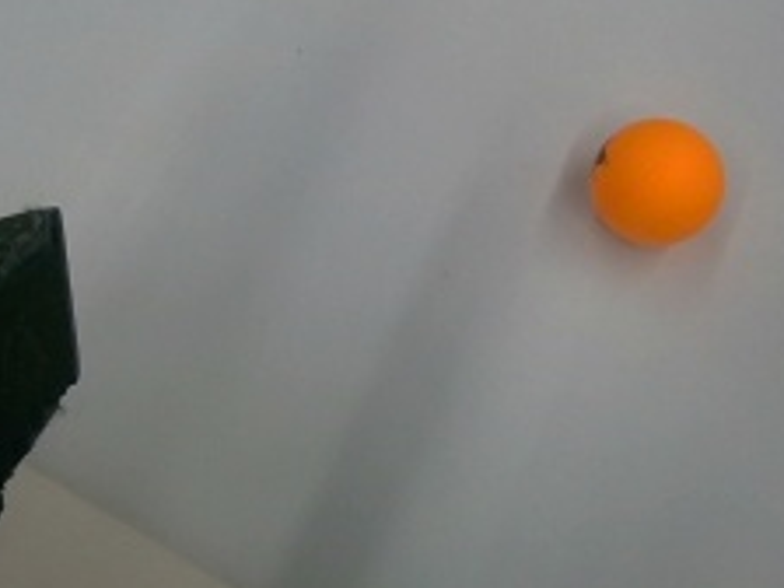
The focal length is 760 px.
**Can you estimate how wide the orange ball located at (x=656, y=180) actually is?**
approximately 40mm

